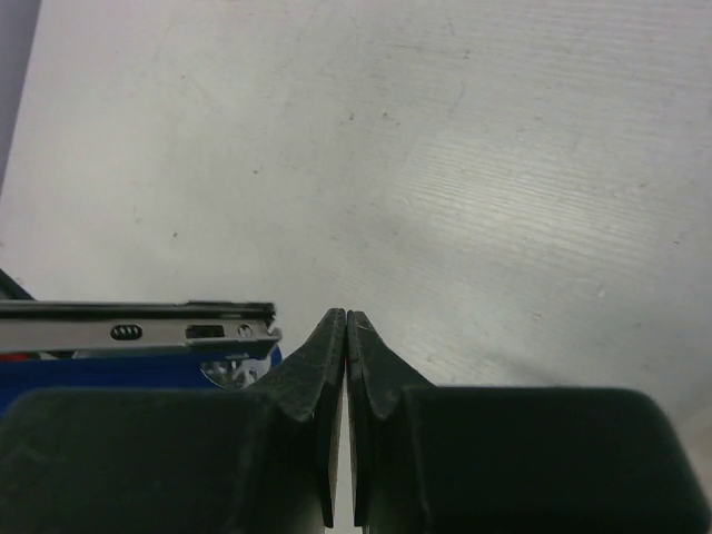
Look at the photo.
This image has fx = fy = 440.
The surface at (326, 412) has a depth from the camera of 3 in.
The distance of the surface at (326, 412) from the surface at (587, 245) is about 7 in.
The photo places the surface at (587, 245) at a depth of 8 in.
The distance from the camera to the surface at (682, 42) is 8 in.
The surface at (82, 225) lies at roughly 17 in from the camera.
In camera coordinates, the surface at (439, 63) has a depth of 10 in.
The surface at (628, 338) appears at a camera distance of 8 in.
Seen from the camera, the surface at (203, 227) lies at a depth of 14 in.
